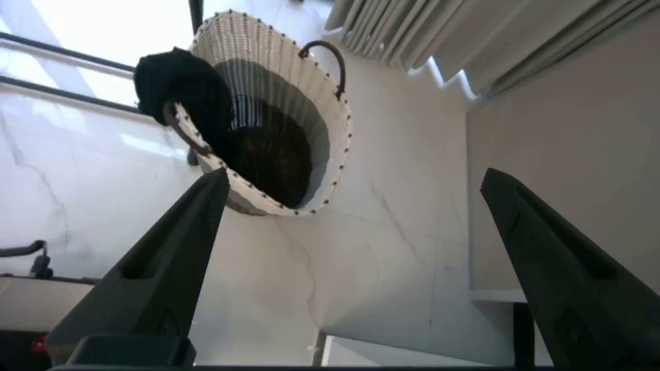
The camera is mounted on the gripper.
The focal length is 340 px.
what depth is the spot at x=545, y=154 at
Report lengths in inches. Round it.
around 45 in

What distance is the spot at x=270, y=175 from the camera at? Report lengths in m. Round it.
around 1.13 m

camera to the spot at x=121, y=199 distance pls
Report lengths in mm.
around 999 mm

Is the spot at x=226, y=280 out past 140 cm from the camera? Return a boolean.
false

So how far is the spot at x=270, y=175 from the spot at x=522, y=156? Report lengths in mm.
around 917 mm

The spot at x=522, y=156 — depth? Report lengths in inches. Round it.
around 48 in

